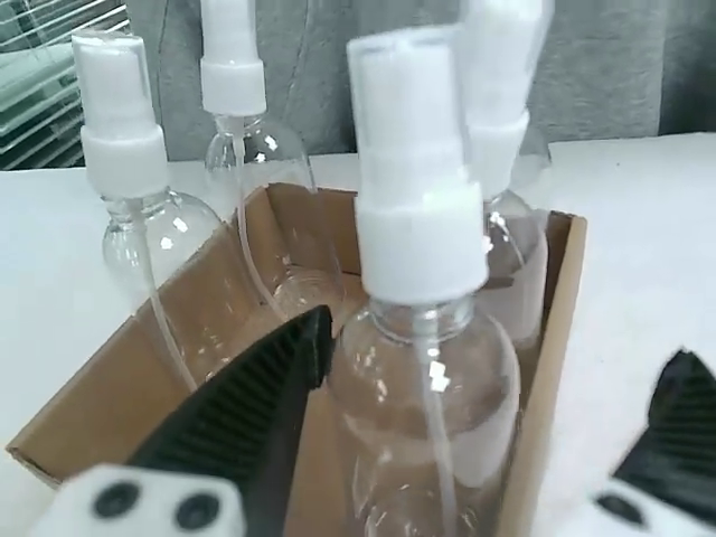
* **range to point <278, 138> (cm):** 21.3
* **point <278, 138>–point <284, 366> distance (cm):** 12.8
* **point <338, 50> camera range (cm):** 37.2
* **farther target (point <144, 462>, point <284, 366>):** point <284, 366>
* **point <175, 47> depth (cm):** 41.0
